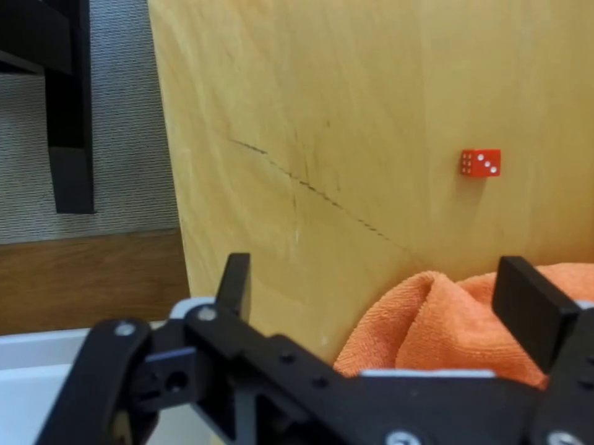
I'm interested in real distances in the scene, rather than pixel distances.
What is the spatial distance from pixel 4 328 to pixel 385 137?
3.793 ft

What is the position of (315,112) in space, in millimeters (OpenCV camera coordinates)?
(10, -62, 255)

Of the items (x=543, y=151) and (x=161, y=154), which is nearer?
(x=543, y=151)

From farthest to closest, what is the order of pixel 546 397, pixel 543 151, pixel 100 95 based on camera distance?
pixel 100 95, pixel 543 151, pixel 546 397

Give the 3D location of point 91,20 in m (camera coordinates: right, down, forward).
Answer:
(-0.440, -0.434, 0.964)

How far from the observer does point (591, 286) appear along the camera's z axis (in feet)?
0.817

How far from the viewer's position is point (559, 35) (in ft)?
0.833

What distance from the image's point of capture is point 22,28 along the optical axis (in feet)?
2.270

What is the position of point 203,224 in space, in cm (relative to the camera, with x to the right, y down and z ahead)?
(-5.4, 0.1, 26.3)

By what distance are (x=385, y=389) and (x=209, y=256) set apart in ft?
0.631

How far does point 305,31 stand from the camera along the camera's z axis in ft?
0.815

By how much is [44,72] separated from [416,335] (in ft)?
2.947

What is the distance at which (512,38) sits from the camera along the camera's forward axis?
0.253m

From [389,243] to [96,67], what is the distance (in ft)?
3.059

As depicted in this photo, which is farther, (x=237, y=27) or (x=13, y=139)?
(x=13, y=139)

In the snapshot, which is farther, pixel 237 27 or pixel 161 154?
pixel 161 154

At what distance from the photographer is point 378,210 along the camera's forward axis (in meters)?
0.266

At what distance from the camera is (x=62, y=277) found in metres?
1.068

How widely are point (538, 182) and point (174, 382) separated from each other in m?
0.237

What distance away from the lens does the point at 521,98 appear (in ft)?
0.849

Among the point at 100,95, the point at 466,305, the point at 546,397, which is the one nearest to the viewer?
the point at 546,397

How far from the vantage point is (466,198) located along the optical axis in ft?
0.874

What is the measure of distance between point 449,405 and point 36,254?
116.0 cm
